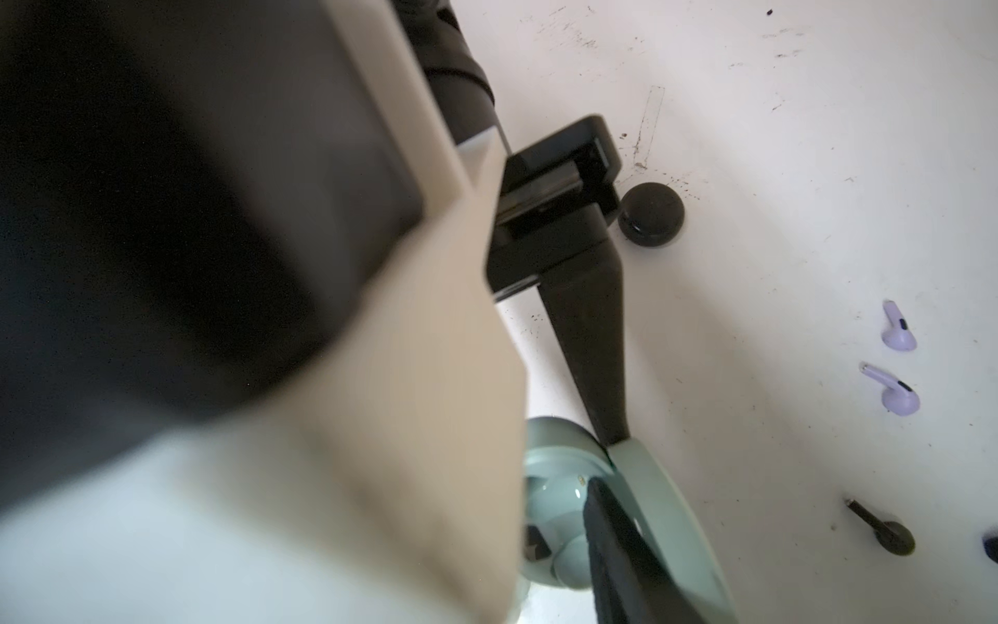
Measured sideways from the fingers, the position of the black earbud is 22 centimeters to the right.
The lateral shift required before the jaws line up with the shut black case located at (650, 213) is 11 centimeters to the right.
The image puts the black earbud at a depth of 20 centimeters.
In the end effector frame, the vertical misalignment between the approach axis and the black earbud is 12 centimeters down.
